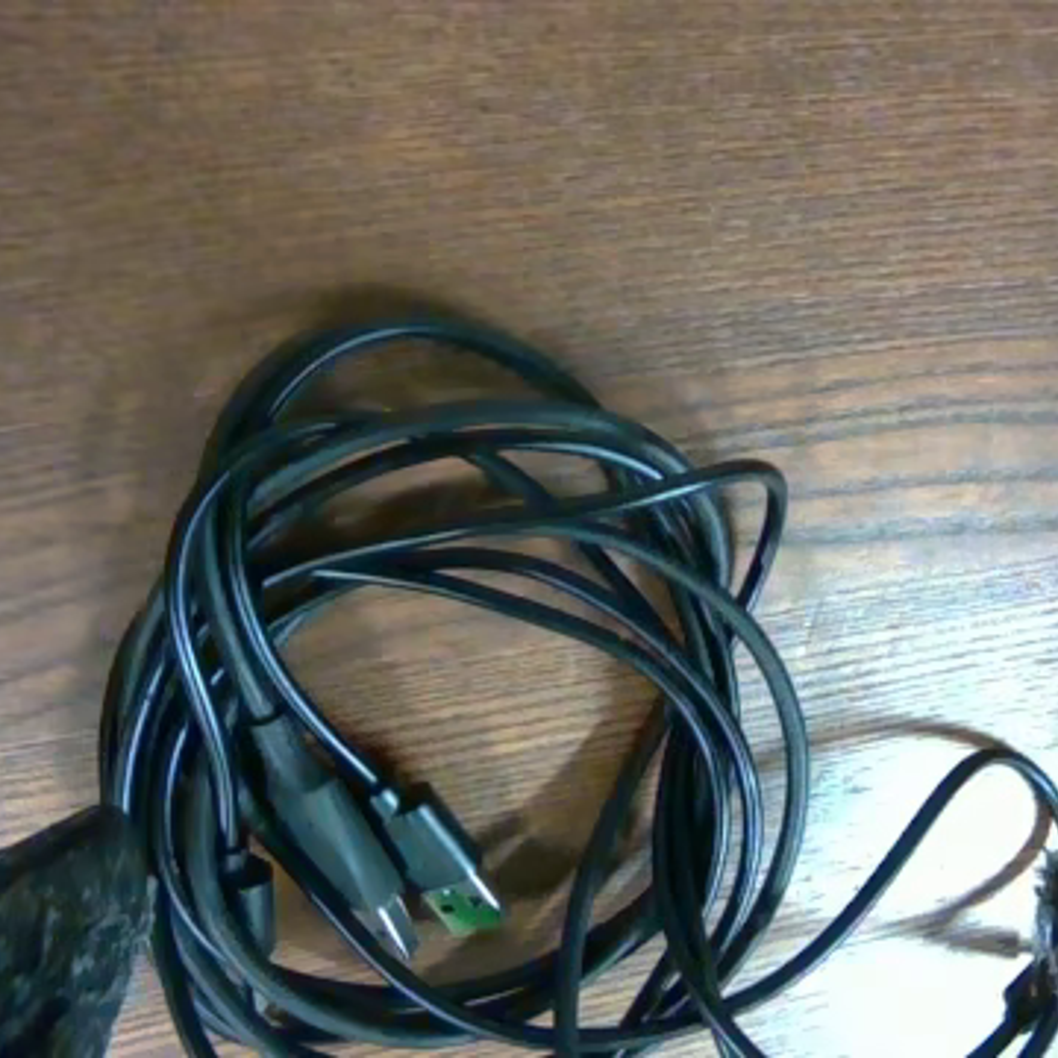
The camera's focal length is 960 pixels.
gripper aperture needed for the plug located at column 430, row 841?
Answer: 1.3 centimeters
